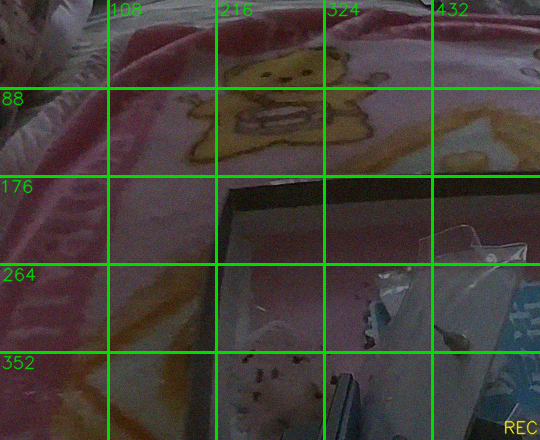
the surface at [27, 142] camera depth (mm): 416
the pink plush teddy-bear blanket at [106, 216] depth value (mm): 358
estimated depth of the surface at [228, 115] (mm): 440
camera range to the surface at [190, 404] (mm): 181
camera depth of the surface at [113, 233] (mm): 341
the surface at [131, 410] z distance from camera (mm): 230
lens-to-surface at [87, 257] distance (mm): 327
